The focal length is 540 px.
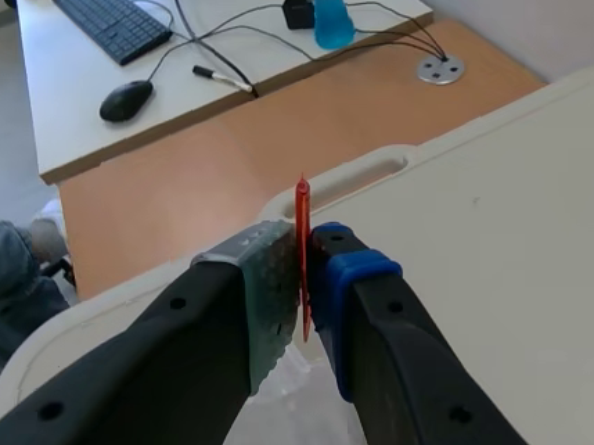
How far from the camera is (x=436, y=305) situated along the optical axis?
331mm

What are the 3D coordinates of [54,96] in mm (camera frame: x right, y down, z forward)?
(-424, -222, 1004)

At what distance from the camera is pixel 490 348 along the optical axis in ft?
0.999

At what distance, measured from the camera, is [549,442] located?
0.866ft

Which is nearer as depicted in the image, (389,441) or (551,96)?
(389,441)

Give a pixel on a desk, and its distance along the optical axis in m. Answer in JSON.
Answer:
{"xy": [222, 35], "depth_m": 1.016}

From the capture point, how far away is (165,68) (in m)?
0.981

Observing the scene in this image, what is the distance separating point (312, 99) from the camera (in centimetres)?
85.6

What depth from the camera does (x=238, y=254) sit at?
0.355 feet

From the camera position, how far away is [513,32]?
784mm

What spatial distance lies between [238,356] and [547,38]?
0.769 m

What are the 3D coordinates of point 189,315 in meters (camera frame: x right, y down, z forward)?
(-0.017, 0.015, 0.087)

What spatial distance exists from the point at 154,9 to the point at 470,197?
0.959 meters

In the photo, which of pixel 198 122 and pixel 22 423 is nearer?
pixel 22 423

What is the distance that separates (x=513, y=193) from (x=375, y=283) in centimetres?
30.8

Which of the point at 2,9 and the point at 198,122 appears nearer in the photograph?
the point at 198,122

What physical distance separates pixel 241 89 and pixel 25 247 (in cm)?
46.1

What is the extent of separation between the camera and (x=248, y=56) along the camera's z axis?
95.2 cm
